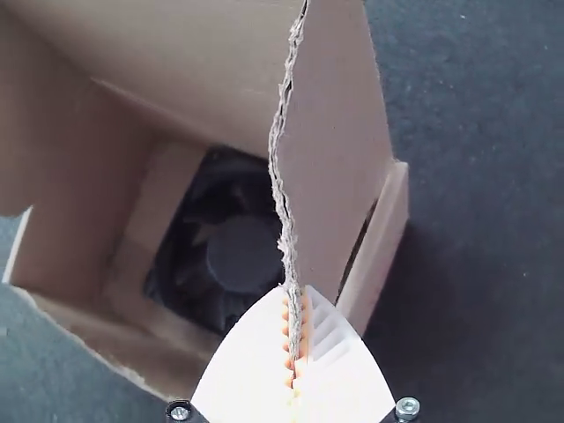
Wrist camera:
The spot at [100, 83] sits 23.1 cm from the camera.
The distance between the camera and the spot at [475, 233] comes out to 25.2 cm.
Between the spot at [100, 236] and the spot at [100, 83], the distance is 9.9 cm.
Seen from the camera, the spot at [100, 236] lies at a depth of 28.2 cm.
